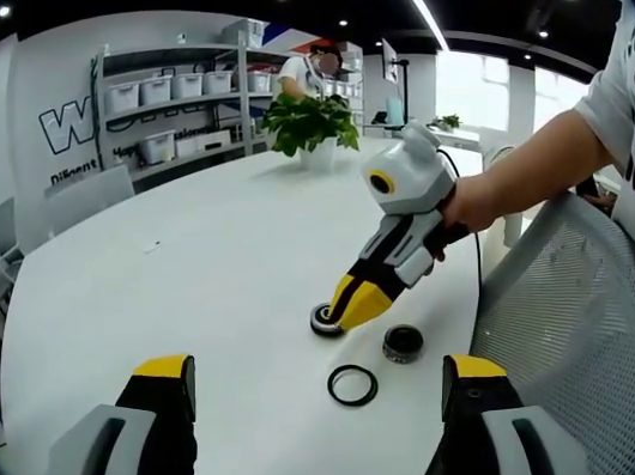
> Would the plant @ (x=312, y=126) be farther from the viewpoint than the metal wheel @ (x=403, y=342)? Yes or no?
Yes.
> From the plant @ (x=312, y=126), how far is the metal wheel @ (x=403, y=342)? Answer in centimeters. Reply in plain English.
The vector from the plant @ (x=312, y=126) to the metal wheel @ (x=403, y=342) has a length of 77.9 centimeters.
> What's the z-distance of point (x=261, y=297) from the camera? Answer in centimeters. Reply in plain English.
Along the camera's viewing axis, point (x=261, y=297) is 33.0 centimeters out.
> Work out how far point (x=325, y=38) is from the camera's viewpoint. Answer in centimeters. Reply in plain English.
The distance from the camera to point (x=325, y=38) is 352.7 centimeters.
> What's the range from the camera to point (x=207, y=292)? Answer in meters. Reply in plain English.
The range from the camera to point (x=207, y=292) is 0.340 meters.
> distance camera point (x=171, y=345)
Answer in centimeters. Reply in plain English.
In camera coordinates, point (x=171, y=345) has a depth of 25.2 centimeters.
